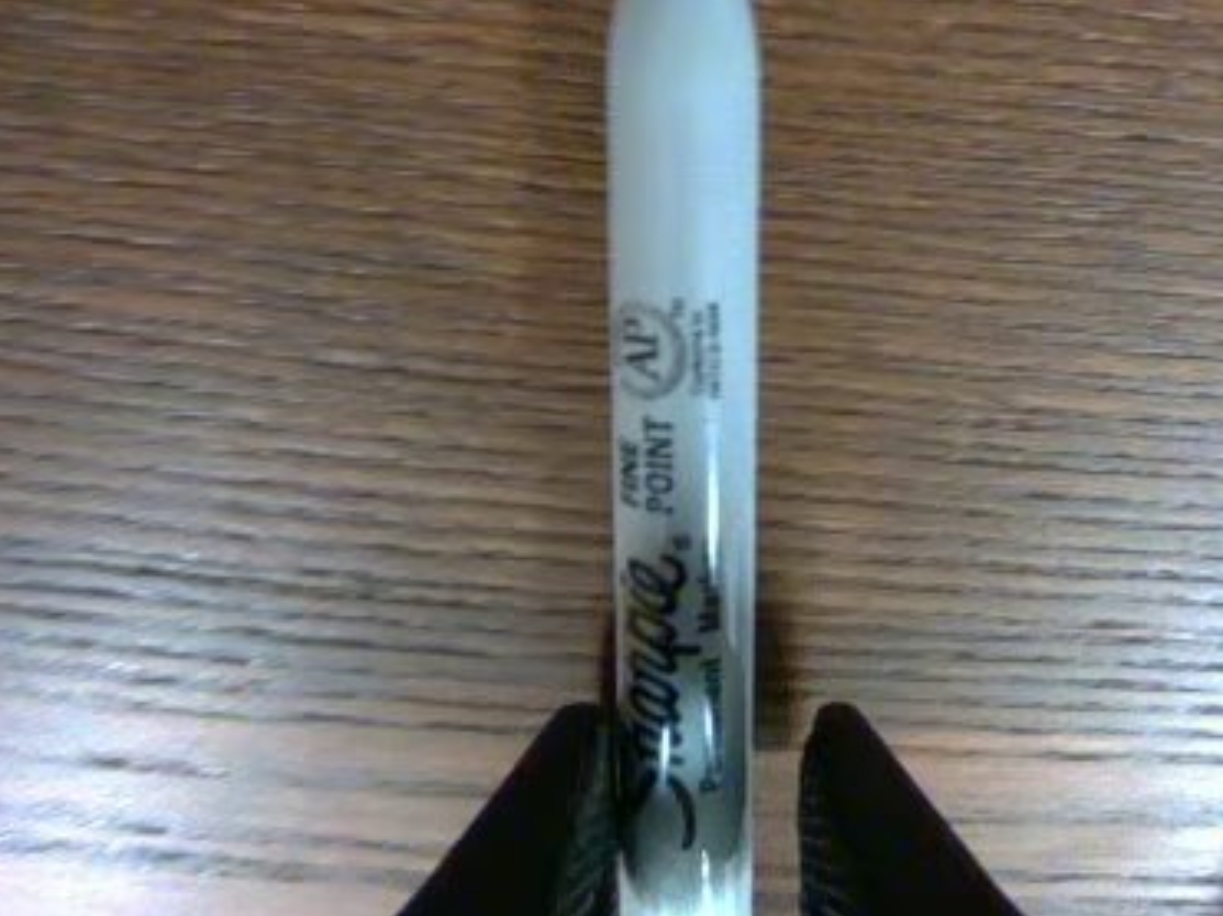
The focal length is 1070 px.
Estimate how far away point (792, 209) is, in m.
0.09
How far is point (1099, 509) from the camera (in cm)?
9.6
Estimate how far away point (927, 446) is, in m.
0.09
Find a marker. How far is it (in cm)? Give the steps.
Position in the image: (684, 64)
Edges: (614, 453), (753, 453)
Size in the image = 753 - 614 = 139 px
True size ≈ 1.0 cm
Depth = focal length × true size / size in the image = 1070 × 1.0 / 139 = 7.7 cm
